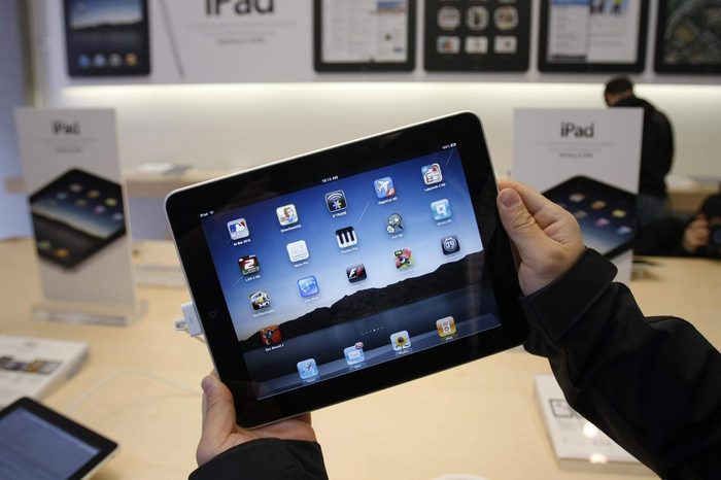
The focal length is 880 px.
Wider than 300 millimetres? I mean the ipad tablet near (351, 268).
No
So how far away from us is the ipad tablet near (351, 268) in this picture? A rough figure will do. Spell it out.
Six hundred eighty-three millimetres
